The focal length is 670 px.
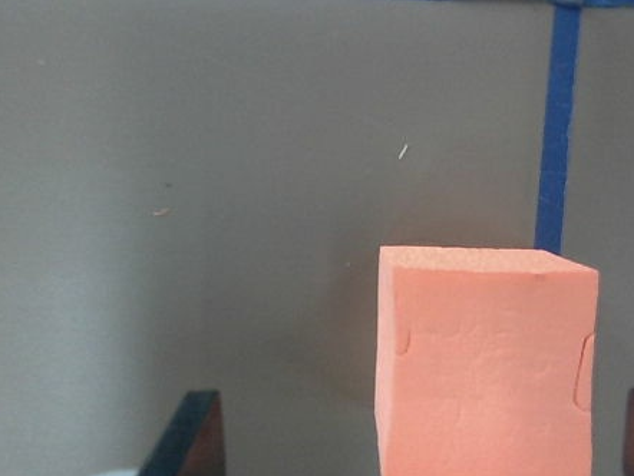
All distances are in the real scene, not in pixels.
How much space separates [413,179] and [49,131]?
0.130 m

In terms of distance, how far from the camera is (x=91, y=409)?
9.99 inches

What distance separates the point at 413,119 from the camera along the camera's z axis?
23.9 cm

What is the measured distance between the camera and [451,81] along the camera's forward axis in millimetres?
237

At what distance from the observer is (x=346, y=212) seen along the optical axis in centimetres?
24.3

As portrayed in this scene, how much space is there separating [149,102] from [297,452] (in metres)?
0.138

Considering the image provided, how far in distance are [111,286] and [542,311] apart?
0.153 m

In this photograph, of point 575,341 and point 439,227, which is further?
point 439,227

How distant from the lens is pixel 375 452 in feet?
0.819

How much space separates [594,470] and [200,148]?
19.0 cm

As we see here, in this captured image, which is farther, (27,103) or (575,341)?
(27,103)

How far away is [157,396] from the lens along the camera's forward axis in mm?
252

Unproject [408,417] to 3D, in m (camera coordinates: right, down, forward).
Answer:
(0.026, 0.051, 0.187)

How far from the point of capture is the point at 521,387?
18.4cm

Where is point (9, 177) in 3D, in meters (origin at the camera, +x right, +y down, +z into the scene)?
(-0.109, -0.022, 0.249)

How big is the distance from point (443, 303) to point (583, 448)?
58 mm

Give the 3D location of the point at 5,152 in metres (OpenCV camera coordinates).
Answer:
(-0.110, -0.030, 0.248)

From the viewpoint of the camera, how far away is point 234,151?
243 mm

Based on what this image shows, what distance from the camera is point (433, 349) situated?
0.609 ft

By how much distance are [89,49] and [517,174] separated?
158mm
